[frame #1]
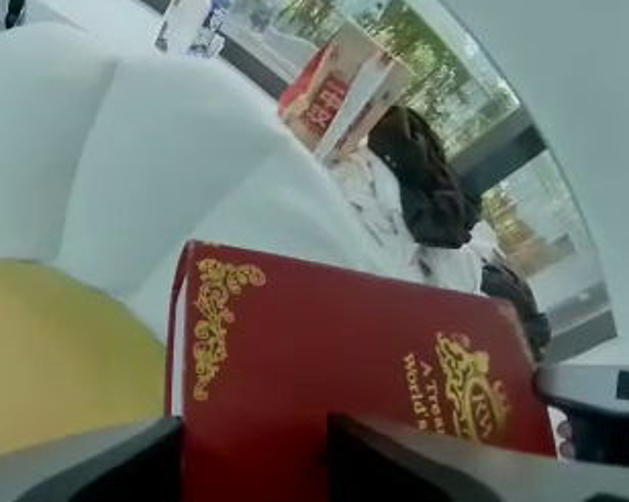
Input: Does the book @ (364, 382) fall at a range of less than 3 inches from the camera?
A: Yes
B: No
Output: B
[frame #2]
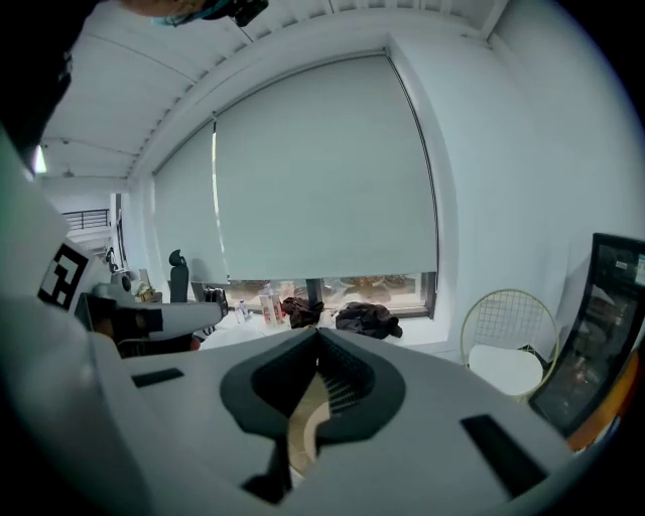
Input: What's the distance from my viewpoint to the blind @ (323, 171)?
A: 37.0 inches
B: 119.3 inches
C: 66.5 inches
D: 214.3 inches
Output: A
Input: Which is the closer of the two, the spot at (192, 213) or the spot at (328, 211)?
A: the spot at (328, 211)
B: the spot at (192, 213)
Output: A
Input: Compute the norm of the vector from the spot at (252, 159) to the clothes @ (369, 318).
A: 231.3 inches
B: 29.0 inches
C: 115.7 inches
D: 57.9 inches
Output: D
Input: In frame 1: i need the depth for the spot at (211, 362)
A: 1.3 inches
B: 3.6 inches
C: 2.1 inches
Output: B
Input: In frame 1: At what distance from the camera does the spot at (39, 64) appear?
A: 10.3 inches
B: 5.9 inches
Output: A
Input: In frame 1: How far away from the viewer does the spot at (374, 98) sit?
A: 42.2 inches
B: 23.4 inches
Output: B
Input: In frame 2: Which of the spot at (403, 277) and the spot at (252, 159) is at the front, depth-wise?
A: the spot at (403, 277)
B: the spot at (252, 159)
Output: B
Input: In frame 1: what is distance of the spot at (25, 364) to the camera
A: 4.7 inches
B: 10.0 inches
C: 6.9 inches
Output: B
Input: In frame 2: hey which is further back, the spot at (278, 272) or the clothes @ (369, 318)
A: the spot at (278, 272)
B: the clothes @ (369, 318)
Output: A
